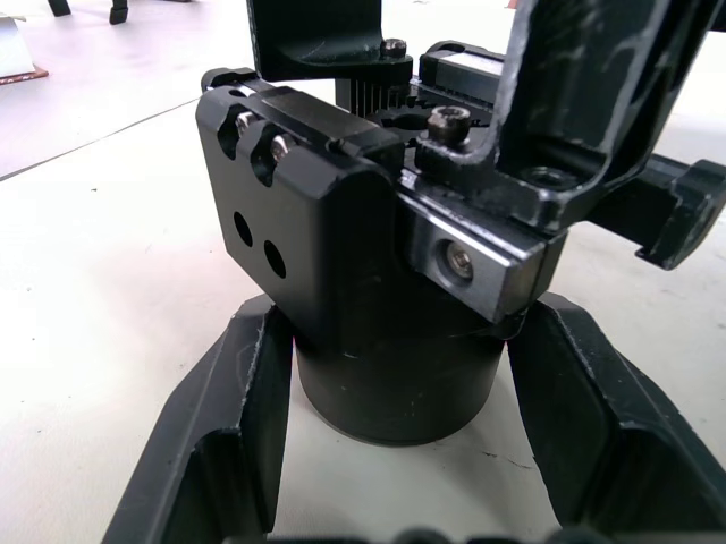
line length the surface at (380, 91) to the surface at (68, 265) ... 4.3 inches
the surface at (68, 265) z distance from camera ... 5.2 inches
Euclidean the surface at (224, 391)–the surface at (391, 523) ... 1.7 inches
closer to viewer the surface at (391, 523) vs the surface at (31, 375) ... The surface at (391, 523)
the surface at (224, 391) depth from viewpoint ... 2.4 inches
